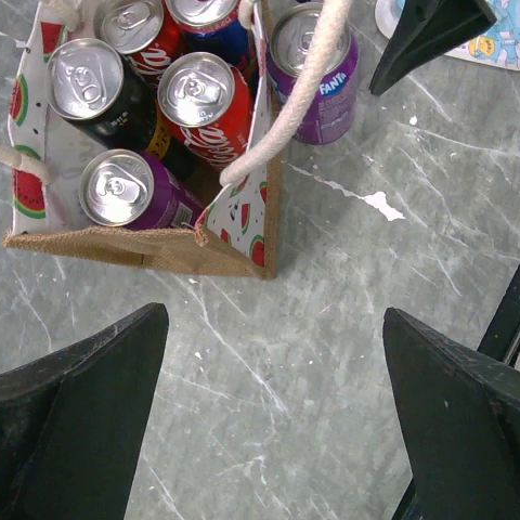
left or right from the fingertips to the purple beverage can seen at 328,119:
right
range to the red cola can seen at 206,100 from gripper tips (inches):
7.5
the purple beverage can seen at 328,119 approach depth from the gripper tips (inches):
8.6
